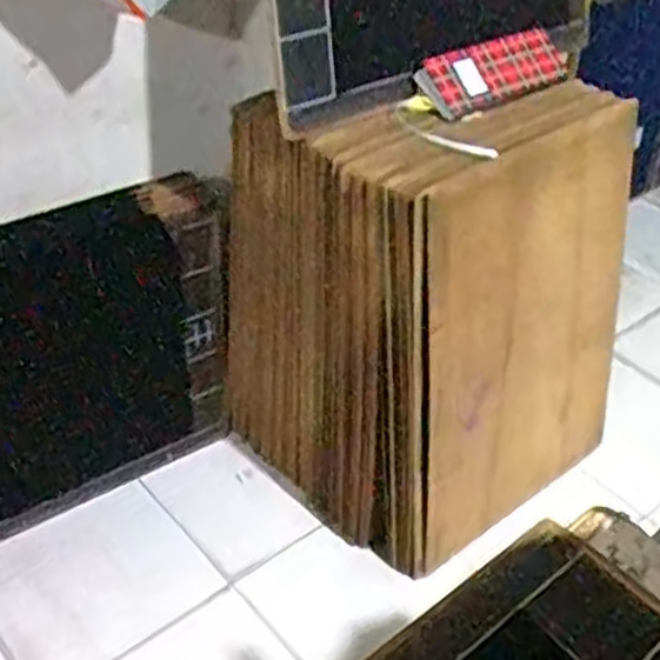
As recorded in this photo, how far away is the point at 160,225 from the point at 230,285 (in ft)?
0.578

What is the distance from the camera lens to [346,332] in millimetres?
1557

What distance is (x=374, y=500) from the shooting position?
1.699 m

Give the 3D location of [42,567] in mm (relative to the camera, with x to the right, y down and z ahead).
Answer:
(-563, 466, 1645)

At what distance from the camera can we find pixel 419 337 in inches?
57.57

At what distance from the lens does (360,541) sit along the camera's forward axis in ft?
5.805

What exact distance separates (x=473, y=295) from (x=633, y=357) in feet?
2.799

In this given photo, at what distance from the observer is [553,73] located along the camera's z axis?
1.557 m

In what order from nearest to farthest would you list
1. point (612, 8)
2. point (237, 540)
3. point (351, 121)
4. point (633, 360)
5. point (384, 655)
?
point (384, 655) < point (351, 121) < point (237, 540) < point (633, 360) < point (612, 8)

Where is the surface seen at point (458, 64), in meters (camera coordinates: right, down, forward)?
(0.217, -0.450, 1.474)

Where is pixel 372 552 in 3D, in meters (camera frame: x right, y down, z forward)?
(0.087, 0.454, 1.737)

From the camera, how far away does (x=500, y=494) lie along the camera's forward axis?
1.769m

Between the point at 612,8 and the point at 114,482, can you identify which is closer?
the point at 114,482

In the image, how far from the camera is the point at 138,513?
69.91 inches

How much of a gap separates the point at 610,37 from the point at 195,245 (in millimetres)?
1544

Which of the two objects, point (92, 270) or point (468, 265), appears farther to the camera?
point (92, 270)

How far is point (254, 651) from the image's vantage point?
1554 mm

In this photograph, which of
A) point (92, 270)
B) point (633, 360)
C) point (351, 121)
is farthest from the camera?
point (633, 360)

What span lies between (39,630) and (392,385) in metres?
0.789

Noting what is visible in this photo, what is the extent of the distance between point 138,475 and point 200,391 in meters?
0.228

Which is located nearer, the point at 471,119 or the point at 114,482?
the point at 471,119

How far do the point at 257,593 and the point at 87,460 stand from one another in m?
0.451

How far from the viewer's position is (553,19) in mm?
1634
